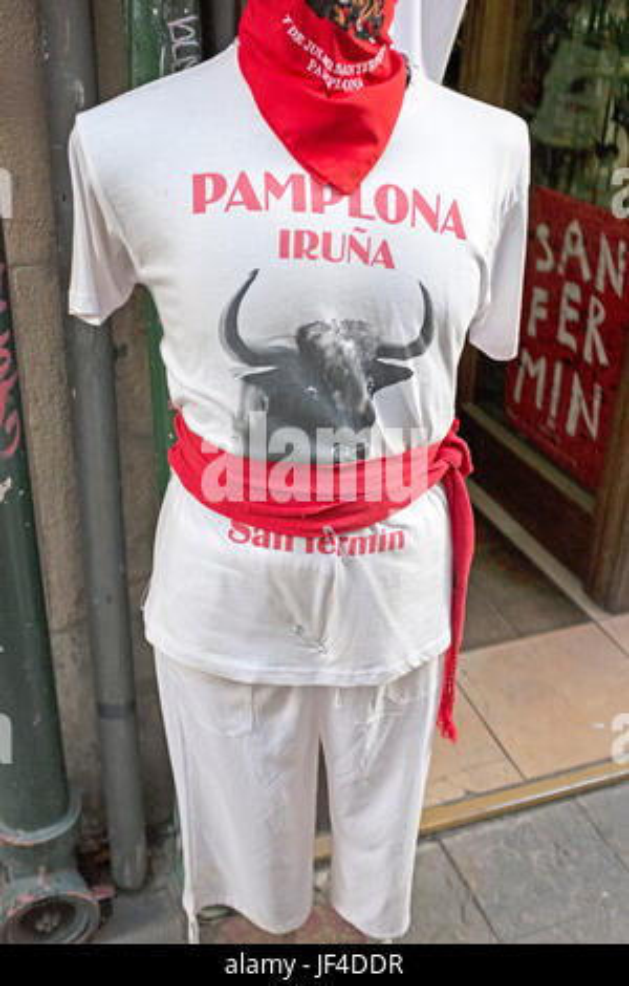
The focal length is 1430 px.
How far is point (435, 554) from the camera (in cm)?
129.3
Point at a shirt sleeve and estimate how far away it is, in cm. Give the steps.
Location: (506, 275)
Endpoints: (491, 357), (527, 131)
Size in pixels = sqrt((527 - 491)^2 + (357 - 131)^2) = 229 px
Real size ≈ 21.0 cm
Distance from the camera = focal length * real size / size in pixels = 1430 * 21.0 / 229 = 131.1 cm
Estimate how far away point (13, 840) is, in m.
1.58
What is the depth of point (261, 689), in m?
1.29
